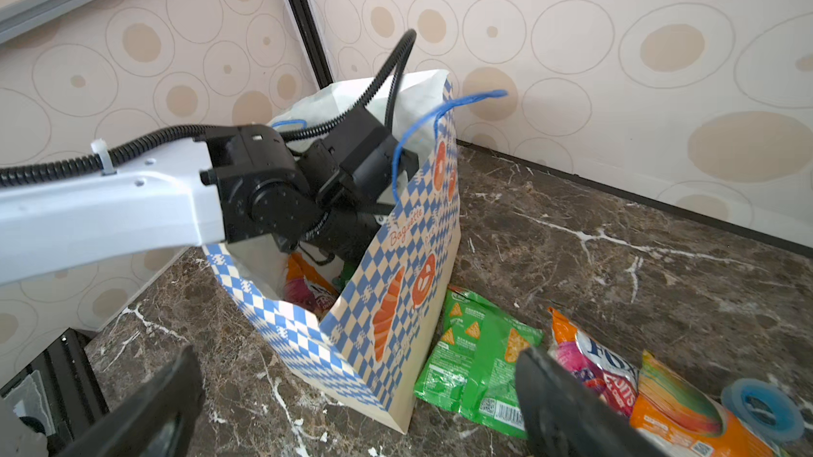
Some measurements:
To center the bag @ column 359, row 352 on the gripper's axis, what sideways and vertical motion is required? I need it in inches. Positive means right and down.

(0.1, 5.1)

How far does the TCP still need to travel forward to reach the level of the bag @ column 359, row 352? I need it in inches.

4.0

